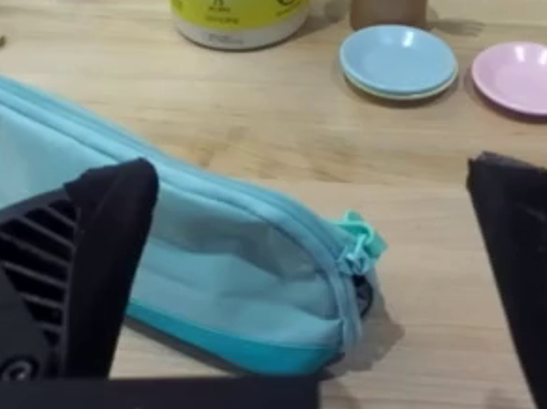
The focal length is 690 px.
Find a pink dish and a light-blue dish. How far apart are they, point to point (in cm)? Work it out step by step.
Pink dish: at (529, 76), depth: about 47.2 cm
Light-blue dish: at (398, 57), depth: about 48.0 cm
Gap across the image: about 8.9 cm
Depth gap = 48.0 - 47.2 = 0.8 cm
Total distance = sqrt(gap across the image^2 + depth gap^2) = sqrt(8.9^2 + 0.8^2) = 8.9 cm
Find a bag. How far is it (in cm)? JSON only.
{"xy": [255, 281], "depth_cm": 28.4}
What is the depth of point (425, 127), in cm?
43.9
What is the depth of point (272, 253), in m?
0.27
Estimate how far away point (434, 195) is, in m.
0.39
